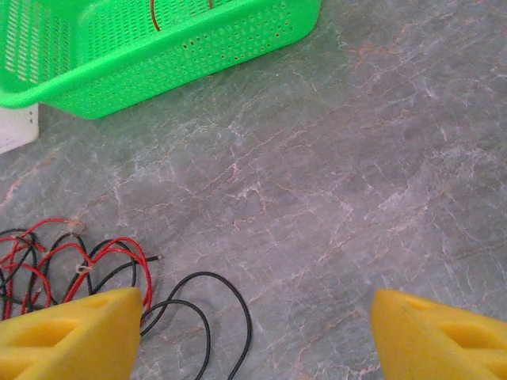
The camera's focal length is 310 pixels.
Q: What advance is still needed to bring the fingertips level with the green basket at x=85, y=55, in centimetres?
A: 38.2 centimetres
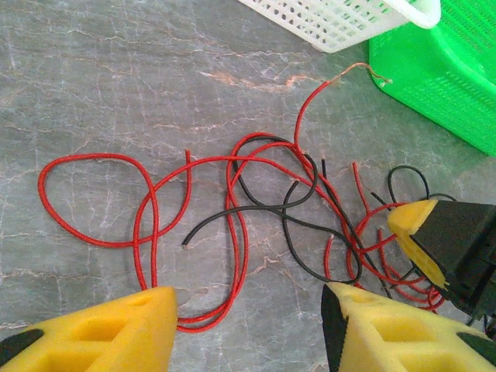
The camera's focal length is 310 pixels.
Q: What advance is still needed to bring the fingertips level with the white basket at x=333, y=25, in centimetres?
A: 26.4 centimetres
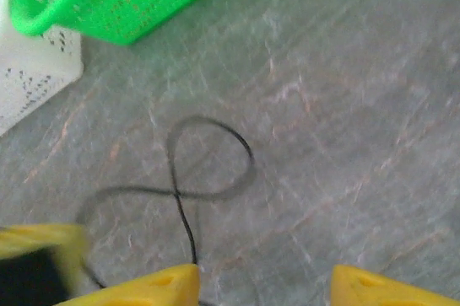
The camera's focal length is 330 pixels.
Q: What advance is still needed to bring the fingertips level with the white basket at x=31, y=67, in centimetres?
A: 29.0 centimetres
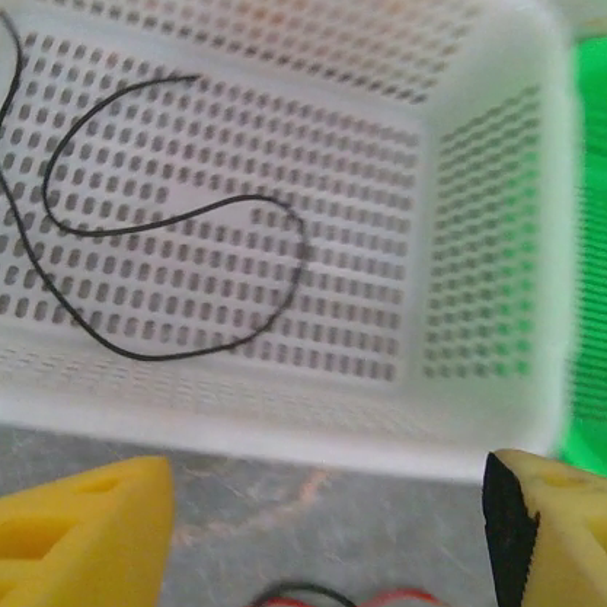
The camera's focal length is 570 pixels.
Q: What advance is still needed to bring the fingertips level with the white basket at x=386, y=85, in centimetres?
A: 32.0 centimetres
